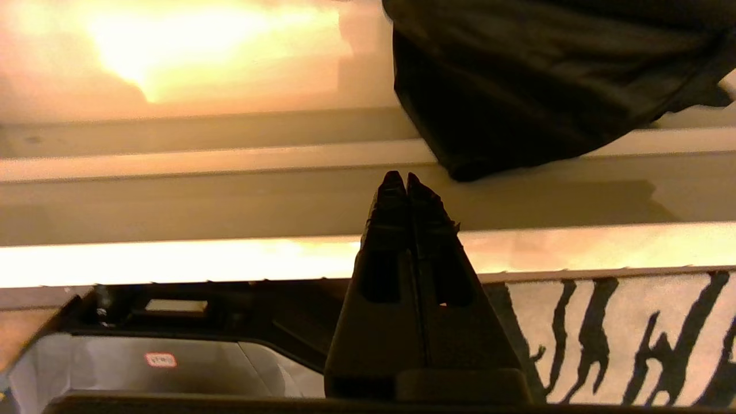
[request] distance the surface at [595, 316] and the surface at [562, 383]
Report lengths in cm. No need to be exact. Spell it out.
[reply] eighteen centimetres
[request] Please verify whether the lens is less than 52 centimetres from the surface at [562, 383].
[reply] nope
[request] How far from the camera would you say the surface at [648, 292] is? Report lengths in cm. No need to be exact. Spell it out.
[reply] sixty-four centimetres
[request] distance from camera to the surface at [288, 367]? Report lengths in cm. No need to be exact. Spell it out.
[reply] forty centimetres
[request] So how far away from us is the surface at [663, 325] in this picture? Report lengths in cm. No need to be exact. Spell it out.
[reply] sixty-seven centimetres
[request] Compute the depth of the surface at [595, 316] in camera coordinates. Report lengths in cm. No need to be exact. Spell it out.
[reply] sixty-seven centimetres
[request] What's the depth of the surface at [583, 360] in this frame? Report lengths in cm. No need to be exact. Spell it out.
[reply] seventy-two centimetres
